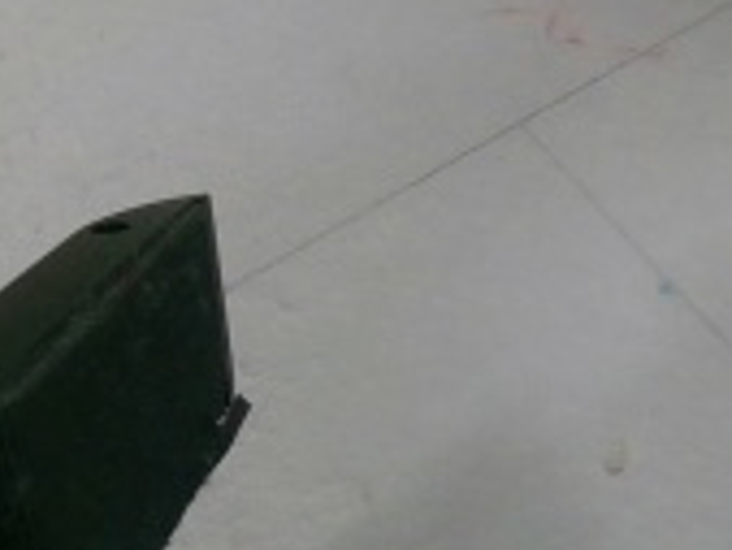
Report the point-to-point distance between the spot at (x=612, y=513) and the spot at (x=521, y=361).
Options: 3 cm | 4 cm

3 cm

Quick one: how much further out is the spot at (x=210, y=166) than the spot at (x=612, y=513)?
Options: 8 cm | 4 cm | 2 cm

4 cm

Camera distance of the spot at (x=669, y=474)?
Options: 2 cm | 7 cm | 3 cm | 14 cm

14 cm

Is the spot at (x=240, y=210) or is the spot at (x=348, y=465) the farther one from the camera?
Options: the spot at (x=348, y=465) | the spot at (x=240, y=210)

the spot at (x=240, y=210)

dist the spot at (x=210, y=166) to the spot at (x=669, y=474)?
Options: 10 cm | 13 cm

10 cm

Find the depth of the spot at (x=521, y=361).
Options: 23 cm | 15 cm

15 cm

